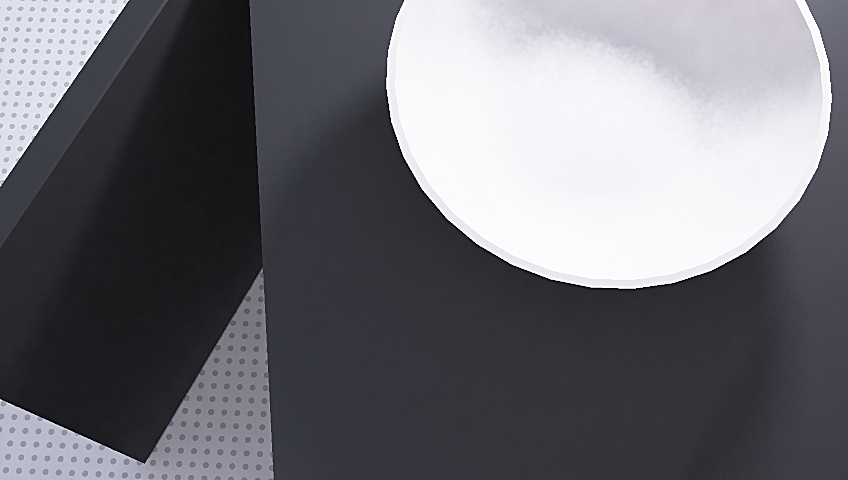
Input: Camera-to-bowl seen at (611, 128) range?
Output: 41.3 centimeters
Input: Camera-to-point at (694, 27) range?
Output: 41.8 centimeters
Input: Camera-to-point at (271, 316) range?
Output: 39.6 centimeters
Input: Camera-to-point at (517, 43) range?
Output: 42.4 centimeters
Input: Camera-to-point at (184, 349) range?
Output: 66.2 centimeters
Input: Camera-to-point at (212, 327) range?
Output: 69.4 centimeters
